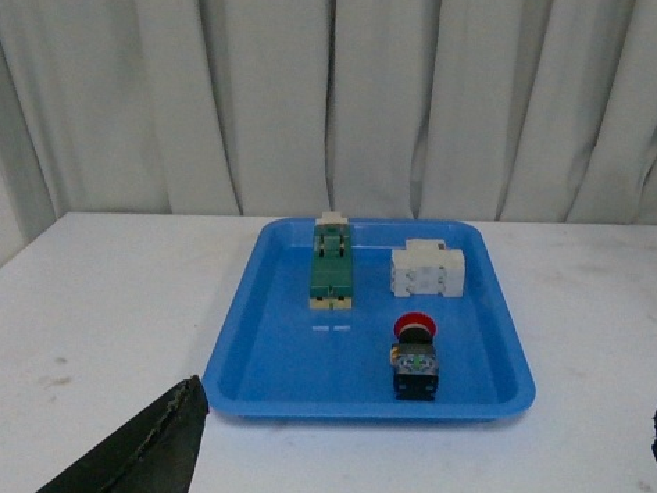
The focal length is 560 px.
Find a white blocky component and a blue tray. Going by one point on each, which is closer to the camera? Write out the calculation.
White blocky component: pixel (425, 267), depth ≈ 57.4 cm
Blue tray: pixel (290, 360), depth ≈ 50.0 cm
Comparison: 50.0 < 57.4
Answer: blue tray
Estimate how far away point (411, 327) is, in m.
0.49
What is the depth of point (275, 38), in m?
0.60
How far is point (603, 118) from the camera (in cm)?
65.9
